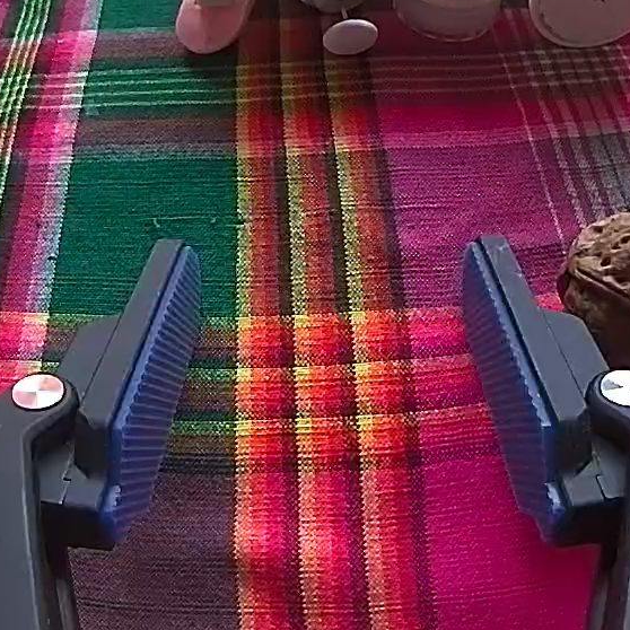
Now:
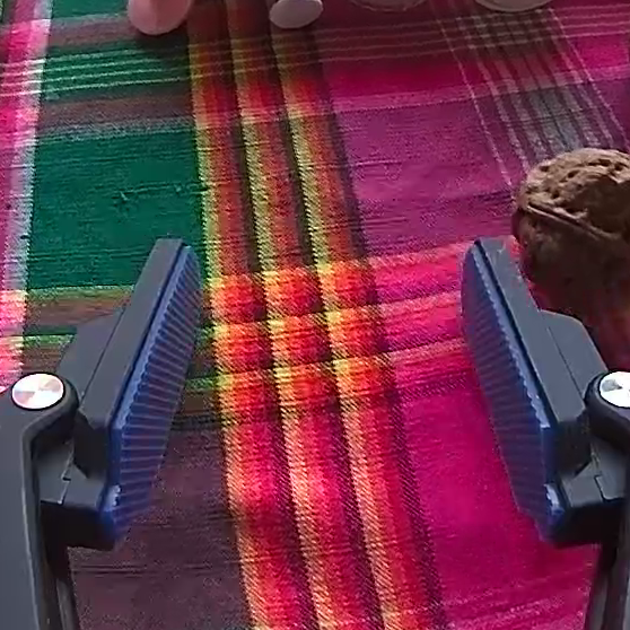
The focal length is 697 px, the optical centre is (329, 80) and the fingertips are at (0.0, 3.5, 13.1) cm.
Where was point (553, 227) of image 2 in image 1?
[600, 296]
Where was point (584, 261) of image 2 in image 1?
out of view
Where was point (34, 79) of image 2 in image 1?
[75, 92]
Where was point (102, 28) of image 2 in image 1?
[149, 43]
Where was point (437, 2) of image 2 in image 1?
[501, 34]
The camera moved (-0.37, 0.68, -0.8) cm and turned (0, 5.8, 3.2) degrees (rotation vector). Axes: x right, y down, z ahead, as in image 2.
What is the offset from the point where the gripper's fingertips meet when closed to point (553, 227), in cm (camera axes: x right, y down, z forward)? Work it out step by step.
In image 1: (600, 296)
Lens distortion: too large to triangulate
Estimated depth ≈ 11.3 cm
Right of the camera ≈ 3.8 cm
Down from the camera ≈ 2.5 cm
Offset = (right, down, depth) − fingertips = (3.8, 2.5, 11.3) − (0.0, 3.5, 13.1) = (3.8, -1.0, -1.8) cm
Between the fingers? maybe
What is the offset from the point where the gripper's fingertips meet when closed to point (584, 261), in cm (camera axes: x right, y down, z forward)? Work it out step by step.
In image 1: out of view, so can't triangulate
Estimated depth ≈ 11.1 cm
Right of the camera ≈ 4.4 cm
Down from the camera ≈ 3.1 cm
Offset = (right, down, depth) − fingertips = (4.4, 3.1, 11.1) − (0.0, 3.5, 13.1) = (4.4, -0.4, -2.0) cm
Between the fingers? maybe
